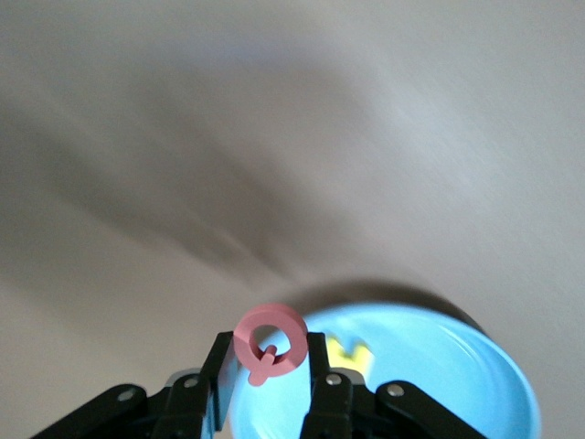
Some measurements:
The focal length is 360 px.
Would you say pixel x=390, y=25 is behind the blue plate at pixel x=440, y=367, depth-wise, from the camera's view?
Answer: no
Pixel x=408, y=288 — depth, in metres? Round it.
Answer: The z-distance from the camera to pixel x=408, y=288 is 0.22 m.
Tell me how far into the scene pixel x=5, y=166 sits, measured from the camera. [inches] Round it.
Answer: The depth of pixel x=5, y=166 is 9 in.
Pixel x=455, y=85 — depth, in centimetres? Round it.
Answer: The z-distance from the camera to pixel x=455, y=85 is 18 cm.
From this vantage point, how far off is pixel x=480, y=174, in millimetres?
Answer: Looking through the camera, pixel x=480, y=174 is about 195 mm away.
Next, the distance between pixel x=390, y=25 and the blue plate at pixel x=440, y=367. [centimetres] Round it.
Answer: Going straight from pixel x=390, y=25 to the blue plate at pixel x=440, y=367 covers 21 cm.
